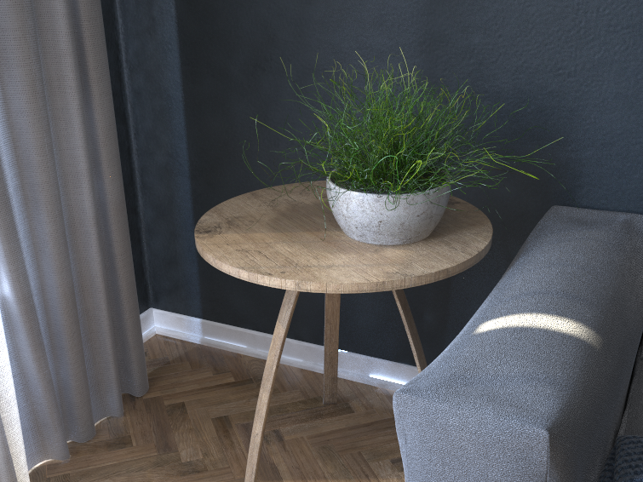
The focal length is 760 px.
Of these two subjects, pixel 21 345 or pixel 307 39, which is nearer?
pixel 21 345

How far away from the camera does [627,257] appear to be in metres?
1.45

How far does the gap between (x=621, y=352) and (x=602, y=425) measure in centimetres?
17

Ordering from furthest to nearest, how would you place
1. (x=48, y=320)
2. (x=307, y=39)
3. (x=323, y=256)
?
(x=307, y=39)
(x=48, y=320)
(x=323, y=256)

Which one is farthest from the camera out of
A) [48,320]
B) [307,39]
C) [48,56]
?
[307,39]

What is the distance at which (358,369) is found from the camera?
2100 mm

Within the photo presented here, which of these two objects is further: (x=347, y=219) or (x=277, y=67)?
(x=277, y=67)

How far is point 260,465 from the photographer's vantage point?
69.3 inches

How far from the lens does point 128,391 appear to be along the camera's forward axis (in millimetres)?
2042

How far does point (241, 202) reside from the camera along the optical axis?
65.7 inches

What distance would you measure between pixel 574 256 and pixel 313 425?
0.84 m

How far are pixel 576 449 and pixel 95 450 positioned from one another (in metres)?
1.24

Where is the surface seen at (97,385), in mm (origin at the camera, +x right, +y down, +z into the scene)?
(-574, 369, 1895)

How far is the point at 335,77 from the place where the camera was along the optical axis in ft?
6.05

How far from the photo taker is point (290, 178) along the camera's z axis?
1.99 meters

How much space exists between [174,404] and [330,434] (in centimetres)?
44

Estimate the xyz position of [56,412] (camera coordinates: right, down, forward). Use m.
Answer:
(-0.62, 0.40, 1.72)

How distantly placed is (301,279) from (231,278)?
948 millimetres

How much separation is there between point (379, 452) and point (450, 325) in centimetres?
37

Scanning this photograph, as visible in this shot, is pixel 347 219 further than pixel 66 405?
No

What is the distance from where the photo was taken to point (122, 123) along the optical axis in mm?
2131

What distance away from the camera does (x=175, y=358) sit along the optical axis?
2.23 metres

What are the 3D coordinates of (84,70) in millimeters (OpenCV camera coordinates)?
(-535, -386, 1701)
